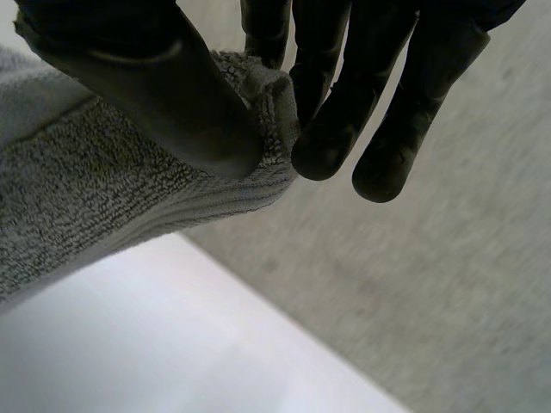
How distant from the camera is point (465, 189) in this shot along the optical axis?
0.585m

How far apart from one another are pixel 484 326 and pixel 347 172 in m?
0.367

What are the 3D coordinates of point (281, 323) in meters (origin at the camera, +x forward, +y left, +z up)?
(0.688, -0.019, -0.244)

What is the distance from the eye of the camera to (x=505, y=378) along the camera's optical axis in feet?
1.954

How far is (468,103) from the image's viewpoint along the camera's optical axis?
1.870ft

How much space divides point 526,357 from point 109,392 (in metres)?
0.662

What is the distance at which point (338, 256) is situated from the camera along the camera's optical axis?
672mm

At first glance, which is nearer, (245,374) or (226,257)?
(245,374)

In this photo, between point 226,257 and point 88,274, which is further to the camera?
point 226,257

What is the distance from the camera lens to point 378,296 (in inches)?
25.78

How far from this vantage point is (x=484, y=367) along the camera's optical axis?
605 mm

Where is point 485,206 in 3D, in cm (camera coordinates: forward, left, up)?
(57.7, -36.6, -0.4)

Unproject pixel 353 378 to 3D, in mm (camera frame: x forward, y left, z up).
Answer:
(651, -156, -337)

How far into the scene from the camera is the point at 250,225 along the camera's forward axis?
729 mm

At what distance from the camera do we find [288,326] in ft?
2.276

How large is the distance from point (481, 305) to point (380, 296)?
17.3 cm

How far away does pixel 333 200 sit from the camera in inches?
26.13

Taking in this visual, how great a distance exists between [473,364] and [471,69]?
1.712 feet

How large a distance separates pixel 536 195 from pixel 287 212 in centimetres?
43.1

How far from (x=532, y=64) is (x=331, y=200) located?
392mm
